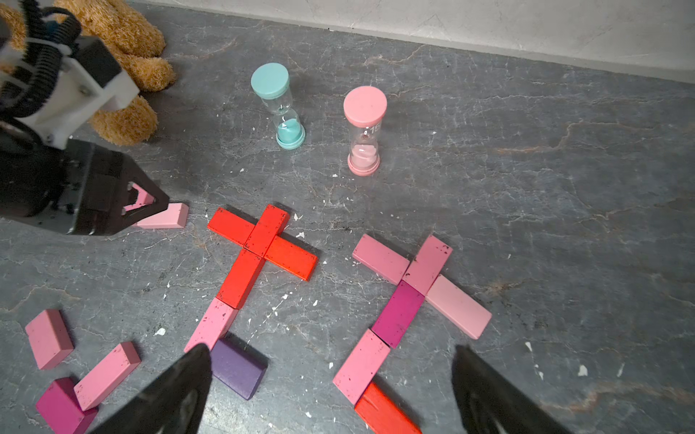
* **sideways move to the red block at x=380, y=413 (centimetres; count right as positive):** 4.2
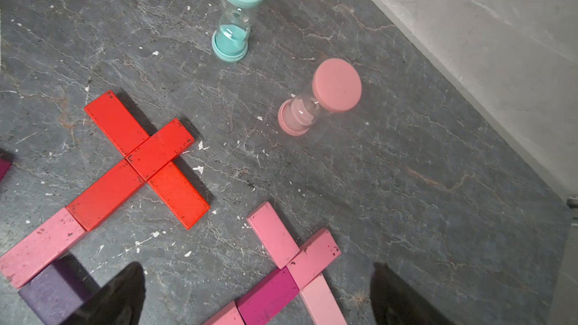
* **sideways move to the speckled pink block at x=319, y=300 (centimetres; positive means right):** 5.9
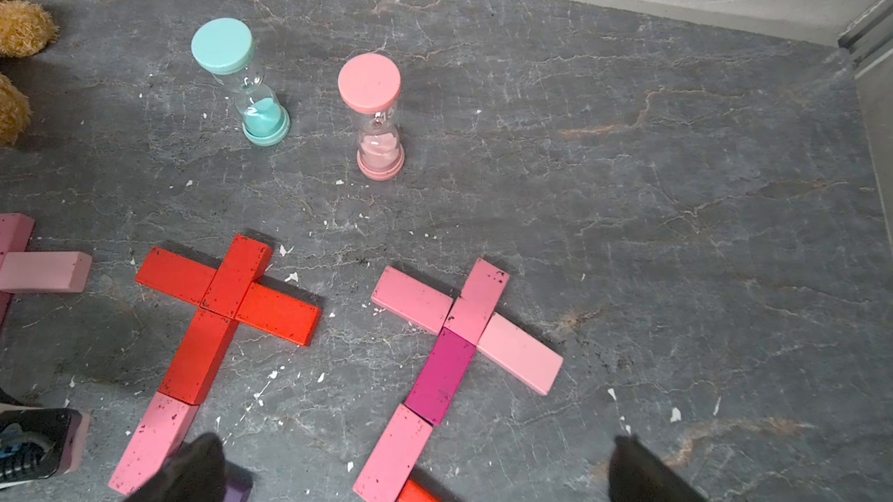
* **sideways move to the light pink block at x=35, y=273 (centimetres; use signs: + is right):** -31.1
